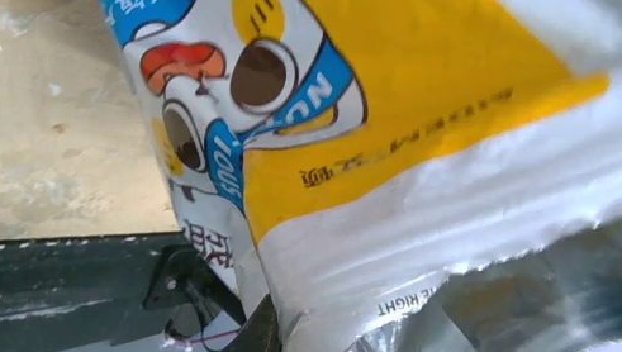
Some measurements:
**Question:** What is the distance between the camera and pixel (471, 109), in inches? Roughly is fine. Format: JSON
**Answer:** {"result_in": 5}

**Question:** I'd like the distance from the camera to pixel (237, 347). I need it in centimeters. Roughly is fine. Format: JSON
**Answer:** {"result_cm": 10}

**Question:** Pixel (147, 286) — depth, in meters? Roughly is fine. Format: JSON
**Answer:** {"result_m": 0.49}

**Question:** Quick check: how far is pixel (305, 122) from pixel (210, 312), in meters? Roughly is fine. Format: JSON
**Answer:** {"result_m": 0.46}

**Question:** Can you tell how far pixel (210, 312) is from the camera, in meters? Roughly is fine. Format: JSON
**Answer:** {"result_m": 0.56}

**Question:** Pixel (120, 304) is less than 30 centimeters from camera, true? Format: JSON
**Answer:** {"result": false}

